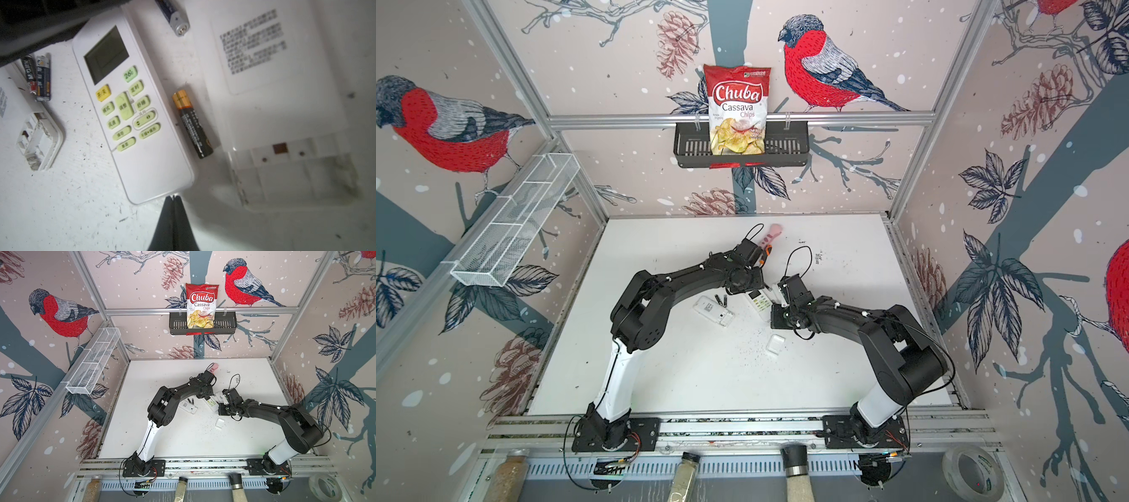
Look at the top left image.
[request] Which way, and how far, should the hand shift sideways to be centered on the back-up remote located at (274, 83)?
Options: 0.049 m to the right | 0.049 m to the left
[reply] 0.049 m to the right
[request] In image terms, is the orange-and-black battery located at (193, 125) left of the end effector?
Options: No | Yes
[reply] No
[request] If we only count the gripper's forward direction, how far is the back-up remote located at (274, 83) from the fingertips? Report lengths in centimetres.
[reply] 0.6 cm
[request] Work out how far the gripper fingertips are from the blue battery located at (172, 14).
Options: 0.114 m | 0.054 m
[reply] 0.114 m
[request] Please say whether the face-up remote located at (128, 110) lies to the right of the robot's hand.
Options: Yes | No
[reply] No
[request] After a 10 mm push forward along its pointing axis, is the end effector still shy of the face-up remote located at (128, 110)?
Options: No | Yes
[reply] Yes
